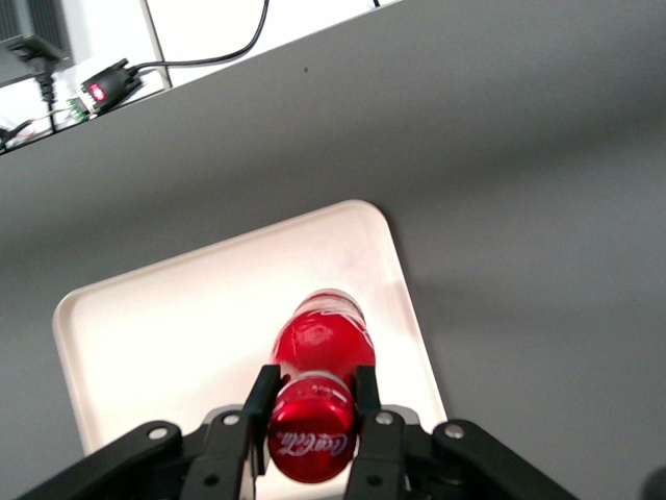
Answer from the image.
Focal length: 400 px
Prompt: Estimate how far from the lens the bottle is. In m, please. Digits only.
Response: 0.116

Prompt: What is the distance between the camera and the tray @ [177, 324]? In m, please. Digits only.
Response: 0.409

Prompt: How much is the distance from pixel [325, 125] to pixel [360, 299]? In m, please. Digits only.
Response: 0.173

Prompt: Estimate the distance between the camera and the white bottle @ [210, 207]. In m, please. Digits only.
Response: No white bottle in view

